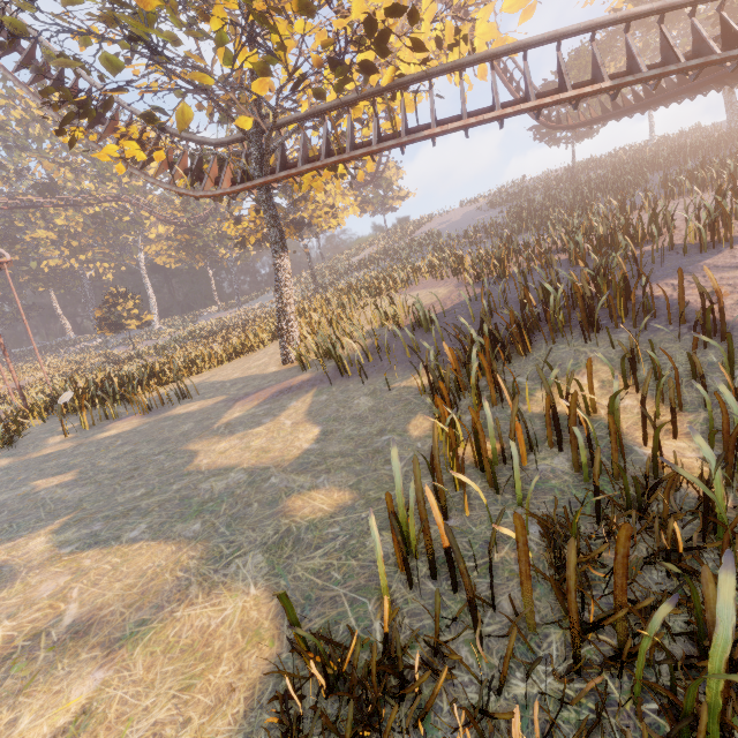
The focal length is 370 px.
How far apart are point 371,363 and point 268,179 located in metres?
7.28

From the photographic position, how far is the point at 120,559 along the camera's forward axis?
14.5 ft

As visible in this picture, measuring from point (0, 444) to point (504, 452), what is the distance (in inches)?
576

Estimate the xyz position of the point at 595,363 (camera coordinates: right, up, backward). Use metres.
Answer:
(3.95, 0.09, -6.43)

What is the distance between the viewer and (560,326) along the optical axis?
7469 mm

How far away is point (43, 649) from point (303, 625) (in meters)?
2.43

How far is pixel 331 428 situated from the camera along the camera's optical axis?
24.5ft

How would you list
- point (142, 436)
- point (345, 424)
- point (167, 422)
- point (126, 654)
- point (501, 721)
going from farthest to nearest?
point (167, 422) > point (142, 436) > point (345, 424) > point (126, 654) > point (501, 721)

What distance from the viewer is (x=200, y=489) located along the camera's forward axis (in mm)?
5902

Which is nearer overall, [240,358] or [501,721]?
[501,721]

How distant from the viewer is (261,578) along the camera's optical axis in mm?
3684

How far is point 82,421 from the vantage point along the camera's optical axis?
1236 cm

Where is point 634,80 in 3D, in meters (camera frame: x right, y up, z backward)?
(6.60, 7.17, -9.16)

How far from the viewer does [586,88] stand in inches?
369

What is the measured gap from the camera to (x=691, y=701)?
166 cm

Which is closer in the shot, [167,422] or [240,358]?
[167,422]

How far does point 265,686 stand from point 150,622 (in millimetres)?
1503

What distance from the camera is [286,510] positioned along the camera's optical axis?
4824 millimetres

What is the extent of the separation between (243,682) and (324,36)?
470 inches

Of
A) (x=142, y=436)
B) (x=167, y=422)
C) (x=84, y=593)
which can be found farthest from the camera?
(x=167, y=422)

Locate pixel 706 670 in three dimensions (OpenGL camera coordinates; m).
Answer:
(1.93, -1.73, -2.11)

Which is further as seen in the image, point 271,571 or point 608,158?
point 608,158

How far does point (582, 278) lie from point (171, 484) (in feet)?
27.3
